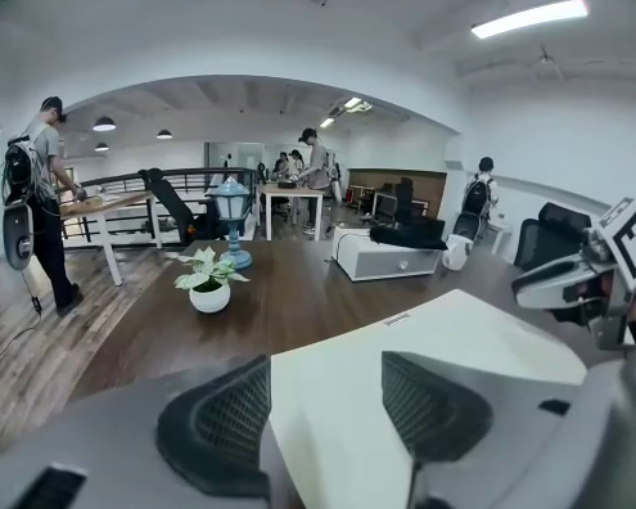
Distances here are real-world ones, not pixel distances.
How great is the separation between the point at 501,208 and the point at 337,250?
3259mm

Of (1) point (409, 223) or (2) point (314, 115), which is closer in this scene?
(1) point (409, 223)

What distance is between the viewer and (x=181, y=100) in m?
3.300

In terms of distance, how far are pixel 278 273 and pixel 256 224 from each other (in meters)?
3.053

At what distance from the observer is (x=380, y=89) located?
206.7 centimetres

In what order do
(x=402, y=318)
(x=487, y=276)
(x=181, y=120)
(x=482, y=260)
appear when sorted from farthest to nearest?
(x=181, y=120), (x=482, y=260), (x=487, y=276), (x=402, y=318)

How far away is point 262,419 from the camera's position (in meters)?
0.079

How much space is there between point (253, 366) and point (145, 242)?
3.104 m

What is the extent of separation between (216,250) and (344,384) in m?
0.481

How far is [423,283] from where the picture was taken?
418 mm

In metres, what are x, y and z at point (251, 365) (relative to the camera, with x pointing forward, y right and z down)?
(0.077, -0.030, 0.049)

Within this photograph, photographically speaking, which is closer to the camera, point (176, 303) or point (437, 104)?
point (176, 303)

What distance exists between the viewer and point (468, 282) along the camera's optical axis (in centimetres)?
44.5

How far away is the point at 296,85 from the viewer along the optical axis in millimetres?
2006

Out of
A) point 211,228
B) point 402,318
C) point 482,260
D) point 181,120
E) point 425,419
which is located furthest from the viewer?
point 181,120

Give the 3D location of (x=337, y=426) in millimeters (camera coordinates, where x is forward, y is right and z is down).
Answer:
(105, 12, 116)

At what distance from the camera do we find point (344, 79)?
6.379 feet

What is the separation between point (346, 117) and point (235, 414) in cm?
584.3

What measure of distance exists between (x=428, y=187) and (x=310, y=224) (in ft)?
8.308

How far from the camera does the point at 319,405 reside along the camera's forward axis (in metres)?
0.119

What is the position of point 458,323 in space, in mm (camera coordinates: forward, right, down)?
(207, 180, 88)

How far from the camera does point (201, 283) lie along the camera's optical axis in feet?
0.777

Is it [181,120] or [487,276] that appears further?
[181,120]
